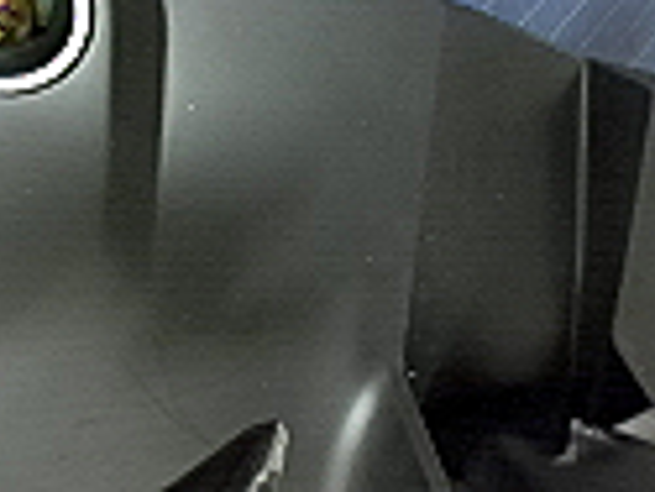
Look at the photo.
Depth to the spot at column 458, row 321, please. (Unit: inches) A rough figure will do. That's 11 in.
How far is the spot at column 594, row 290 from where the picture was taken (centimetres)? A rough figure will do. Its depth is about 33 cm.
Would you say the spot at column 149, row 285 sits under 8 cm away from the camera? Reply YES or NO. NO
